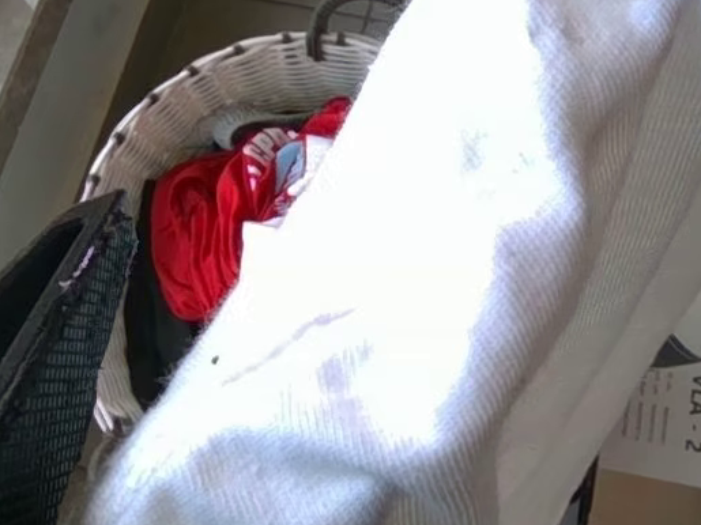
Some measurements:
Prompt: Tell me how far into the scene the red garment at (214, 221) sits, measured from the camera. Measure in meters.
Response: ~0.702 meters

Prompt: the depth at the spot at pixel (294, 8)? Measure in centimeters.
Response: ~108.8 centimeters

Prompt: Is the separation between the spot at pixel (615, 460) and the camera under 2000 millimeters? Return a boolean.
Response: true

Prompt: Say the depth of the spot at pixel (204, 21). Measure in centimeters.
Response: ~110.4 centimeters

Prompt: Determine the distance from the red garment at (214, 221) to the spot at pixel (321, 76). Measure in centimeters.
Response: ~14.6 centimeters

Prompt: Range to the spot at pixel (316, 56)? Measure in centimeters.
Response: ~70.7 centimeters

